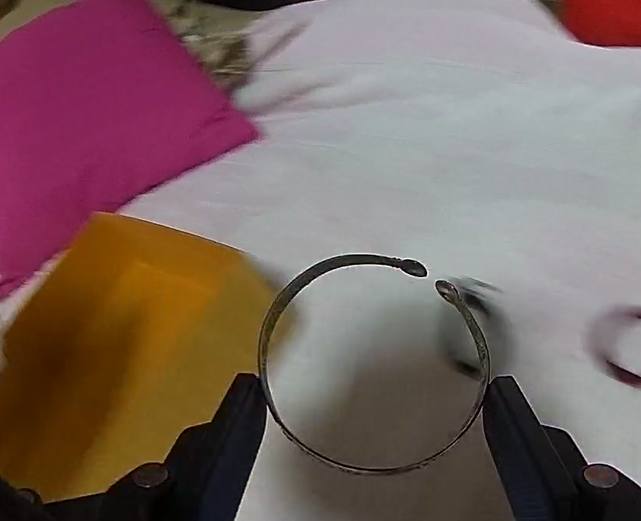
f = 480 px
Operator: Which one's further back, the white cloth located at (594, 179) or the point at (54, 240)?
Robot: That's the point at (54, 240).
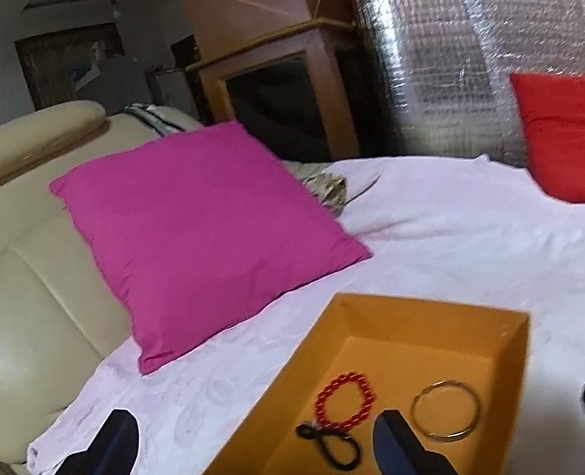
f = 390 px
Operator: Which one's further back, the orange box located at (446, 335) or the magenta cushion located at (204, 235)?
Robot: That's the magenta cushion.
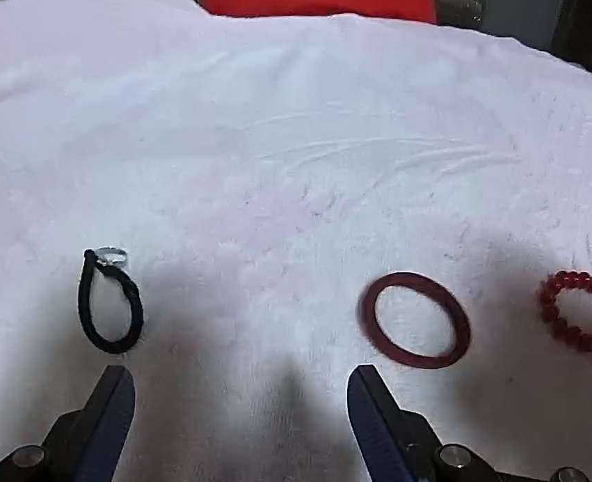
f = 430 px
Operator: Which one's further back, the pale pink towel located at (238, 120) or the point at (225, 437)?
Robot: That's the pale pink towel located at (238, 120).
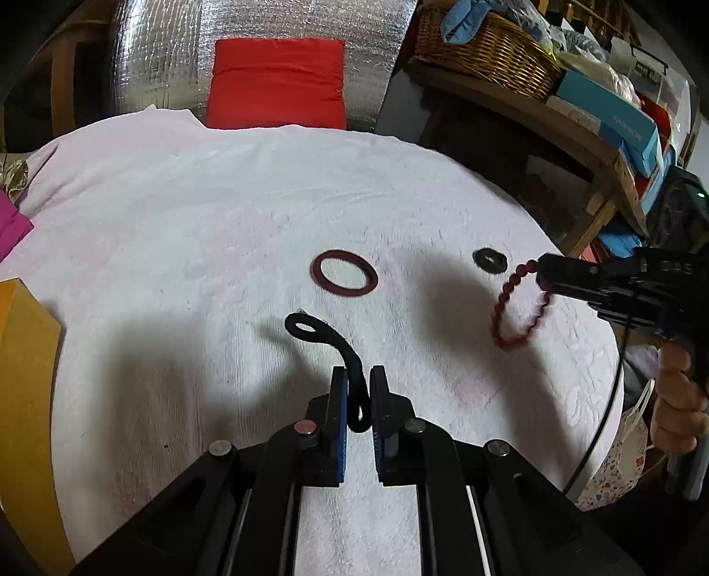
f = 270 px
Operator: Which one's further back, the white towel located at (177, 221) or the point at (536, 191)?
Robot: That's the point at (536, 191).
